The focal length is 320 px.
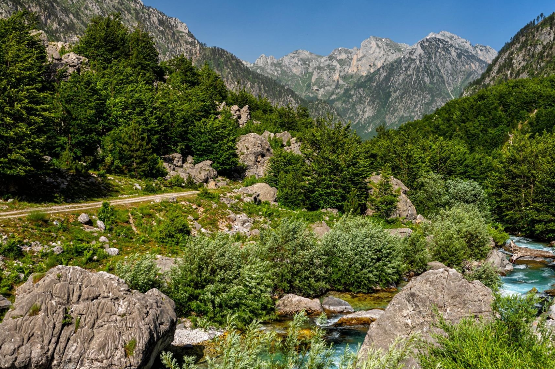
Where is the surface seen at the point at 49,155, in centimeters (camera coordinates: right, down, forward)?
(-2523, -320, 3583)

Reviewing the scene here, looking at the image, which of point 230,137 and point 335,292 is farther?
point 230,137

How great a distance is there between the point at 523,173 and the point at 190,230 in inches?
2333

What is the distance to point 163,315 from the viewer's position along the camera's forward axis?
14.6 metres

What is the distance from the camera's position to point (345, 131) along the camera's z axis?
192ft

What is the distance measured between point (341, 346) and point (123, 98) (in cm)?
4498

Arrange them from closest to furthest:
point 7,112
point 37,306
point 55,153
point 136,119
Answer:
point 37,306 → point 7,112 → point 55,153 → point 136,119

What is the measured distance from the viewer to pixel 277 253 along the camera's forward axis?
83.7ft

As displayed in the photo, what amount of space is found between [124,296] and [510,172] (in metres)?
69.0

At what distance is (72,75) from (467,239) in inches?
2250

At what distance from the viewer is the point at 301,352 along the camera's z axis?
915 centimetres

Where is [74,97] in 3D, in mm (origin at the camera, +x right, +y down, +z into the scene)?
(-26793, -11531, 42729)

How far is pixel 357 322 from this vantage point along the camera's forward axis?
22.1 m

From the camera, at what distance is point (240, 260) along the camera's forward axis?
2185cm

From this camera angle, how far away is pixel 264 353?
16770 mm

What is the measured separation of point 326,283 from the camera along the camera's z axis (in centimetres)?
2701

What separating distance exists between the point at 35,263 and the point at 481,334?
2179cm

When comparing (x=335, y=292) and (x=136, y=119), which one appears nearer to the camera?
(x=335, y=292)

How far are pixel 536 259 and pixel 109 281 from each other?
47813 mm

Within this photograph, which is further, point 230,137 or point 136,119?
point 230,137

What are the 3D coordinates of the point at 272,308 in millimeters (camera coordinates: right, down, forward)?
(-310, 8512, 22269)

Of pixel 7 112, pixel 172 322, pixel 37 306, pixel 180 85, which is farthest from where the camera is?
pixel 180 85

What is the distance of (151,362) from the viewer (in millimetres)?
13571
